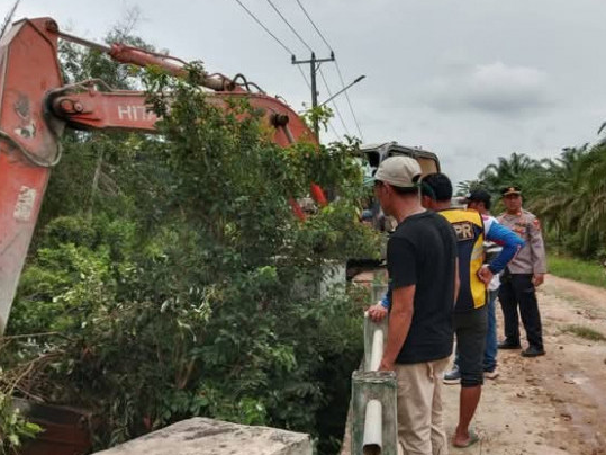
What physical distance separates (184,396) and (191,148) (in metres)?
1.59

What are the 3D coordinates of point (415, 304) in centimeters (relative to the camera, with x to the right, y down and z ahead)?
(54, 37, 302)

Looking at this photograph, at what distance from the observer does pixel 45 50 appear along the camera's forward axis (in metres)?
5.36

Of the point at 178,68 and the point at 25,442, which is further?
the point at 178,68

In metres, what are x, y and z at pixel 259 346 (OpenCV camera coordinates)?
(-0.26, 0.71, 3.81)

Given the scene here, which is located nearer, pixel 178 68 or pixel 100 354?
pixel 100 354

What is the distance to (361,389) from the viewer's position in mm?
2314

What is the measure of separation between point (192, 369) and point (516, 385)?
331cm

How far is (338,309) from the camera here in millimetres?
4546

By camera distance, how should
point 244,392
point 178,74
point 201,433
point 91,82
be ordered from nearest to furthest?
point 201,433, point 244,392, point 178,74, point 91,82

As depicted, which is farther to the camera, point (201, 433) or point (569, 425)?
point (569, 425)

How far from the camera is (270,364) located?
12.8ft

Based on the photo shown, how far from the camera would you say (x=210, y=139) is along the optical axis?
4243 mm

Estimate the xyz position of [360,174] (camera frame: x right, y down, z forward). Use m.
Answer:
(0.47, -0.43, 5.18)

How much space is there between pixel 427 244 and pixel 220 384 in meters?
1.67

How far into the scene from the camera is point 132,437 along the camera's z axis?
3.98 meters

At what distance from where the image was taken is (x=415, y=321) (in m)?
3.01

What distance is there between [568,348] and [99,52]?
6177 millimetres

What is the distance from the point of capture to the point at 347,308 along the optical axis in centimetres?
475

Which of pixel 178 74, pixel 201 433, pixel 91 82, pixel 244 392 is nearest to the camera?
pixel 201 433

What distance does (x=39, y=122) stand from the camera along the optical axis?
5.20 metres

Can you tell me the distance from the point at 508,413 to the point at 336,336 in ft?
5.35

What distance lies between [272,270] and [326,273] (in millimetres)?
885
